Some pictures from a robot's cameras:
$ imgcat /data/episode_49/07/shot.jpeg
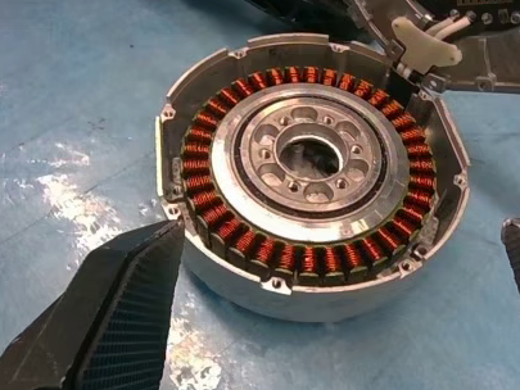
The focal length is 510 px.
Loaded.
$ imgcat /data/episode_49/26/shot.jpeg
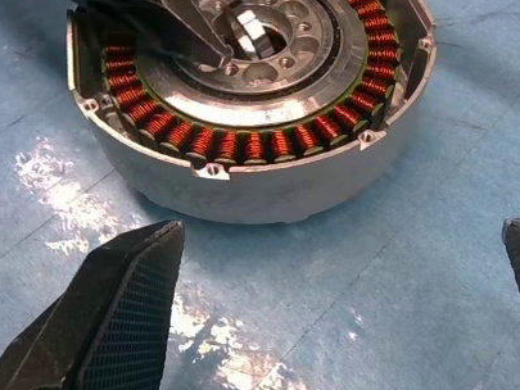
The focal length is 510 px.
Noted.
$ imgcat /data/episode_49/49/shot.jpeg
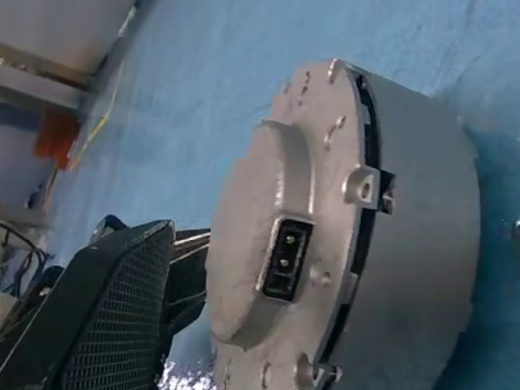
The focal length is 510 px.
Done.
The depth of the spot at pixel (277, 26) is 282mm.
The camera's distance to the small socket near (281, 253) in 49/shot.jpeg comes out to 107mm.
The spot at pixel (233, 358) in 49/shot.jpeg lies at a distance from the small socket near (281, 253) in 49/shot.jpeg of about 43mm.
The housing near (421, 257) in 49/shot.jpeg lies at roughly 98mm from the camera.
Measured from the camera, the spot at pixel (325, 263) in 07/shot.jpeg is 141mm away.
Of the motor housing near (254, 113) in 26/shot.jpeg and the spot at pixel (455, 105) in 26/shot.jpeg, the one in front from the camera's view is the motor housing near (254, 113) in 26/shot.jpeg.
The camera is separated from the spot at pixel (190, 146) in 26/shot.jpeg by 121mm.
